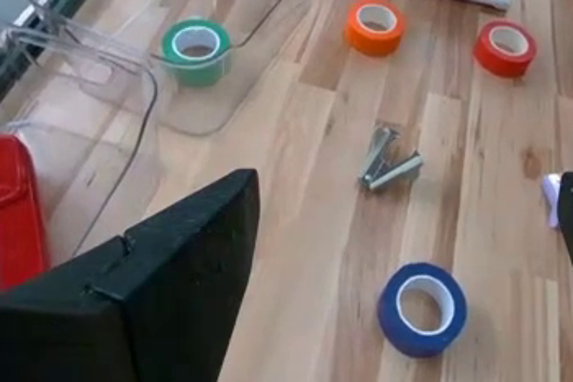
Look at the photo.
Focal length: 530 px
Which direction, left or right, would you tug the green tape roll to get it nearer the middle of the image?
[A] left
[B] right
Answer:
B
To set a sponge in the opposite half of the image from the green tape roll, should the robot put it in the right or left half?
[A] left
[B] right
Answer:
B
